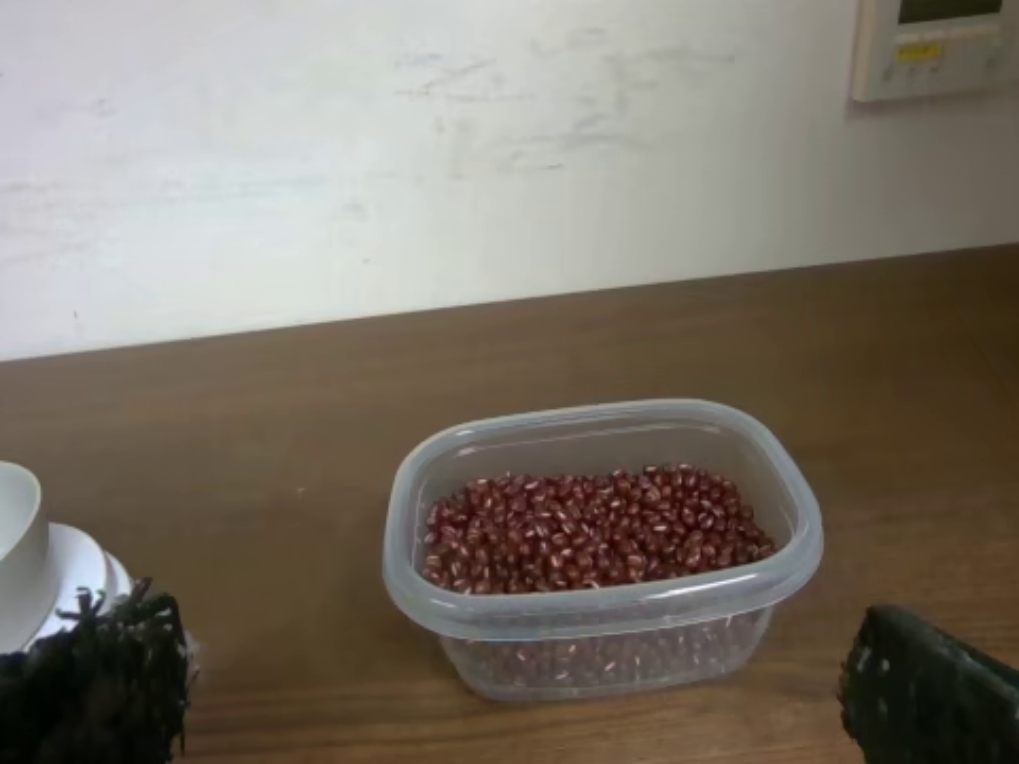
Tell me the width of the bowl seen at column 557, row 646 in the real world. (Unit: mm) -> 154 mm
